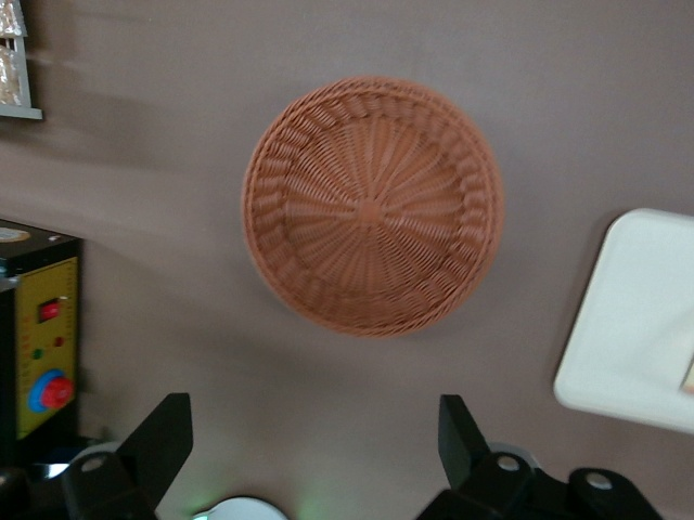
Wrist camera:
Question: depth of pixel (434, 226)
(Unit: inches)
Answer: Approx. 20.2 inches

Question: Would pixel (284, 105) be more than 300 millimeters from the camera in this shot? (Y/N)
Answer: Y

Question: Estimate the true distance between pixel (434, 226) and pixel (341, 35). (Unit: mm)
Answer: Approx. 247 millimeters

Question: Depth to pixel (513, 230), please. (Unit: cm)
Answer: Approx. 51.3 centimeters

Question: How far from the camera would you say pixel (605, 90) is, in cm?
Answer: Approx. 46.3 centimeters

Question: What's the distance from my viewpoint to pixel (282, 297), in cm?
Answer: Approx. 51.2 centimeters

